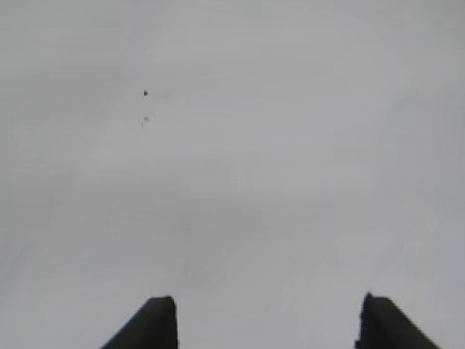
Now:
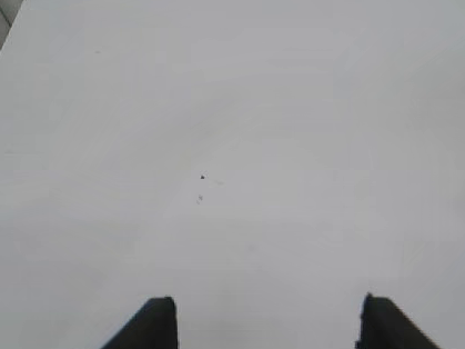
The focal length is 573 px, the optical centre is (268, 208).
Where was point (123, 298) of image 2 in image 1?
[76, 242]
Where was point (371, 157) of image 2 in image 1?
[341, 54]
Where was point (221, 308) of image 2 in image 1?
[184, 247]
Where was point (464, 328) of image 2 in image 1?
[445, 252]
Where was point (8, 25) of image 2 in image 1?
out of view
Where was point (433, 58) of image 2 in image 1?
out of view
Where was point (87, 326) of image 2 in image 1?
[40, 276]
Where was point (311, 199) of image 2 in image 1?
[275, 111]
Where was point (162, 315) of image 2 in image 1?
on the gripper
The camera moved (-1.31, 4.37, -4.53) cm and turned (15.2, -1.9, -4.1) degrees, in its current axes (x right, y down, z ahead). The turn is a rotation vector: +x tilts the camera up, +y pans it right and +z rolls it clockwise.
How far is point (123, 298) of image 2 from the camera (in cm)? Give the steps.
Match in image 1: (76, 242)
Lens distortion: small
With the camera's turn undone = (76, 242) rotated by (-15.2, 1.9, 4.1) degrees = (80, 385)
Disparity in y = 385 - 298 = 87 px
Pixels from centre = 385 - 208 = 177 px
Depth = (focal length * move down - pixels from centre * move ahead) / disparity = (573 * 4.37 - 177 * (-4.53)) / 87 = (2504.01 - (-801.81)) / 87 = 3305.82 / 87 = 38.0 cm
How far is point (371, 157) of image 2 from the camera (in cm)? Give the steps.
Match in image 1: (341, 54)
Lens distortion: small
With the camera's turn undone = (341, 54) rotated by (-15.2, 1.9, 4.1) degrees = (363, 215)
Disparity in y = 215 - 157 = 58 px
Pixels from centre = 215 - 208 = 7 px
Depth = (focal length * move down - pixels from centre * move ahead) / disparity = (573 * 4.37 - 7 * (-4.53)) / 58 = (2504.01 - (-31.71)) / 58 = 2535.72 / 58 = 43.7 cm
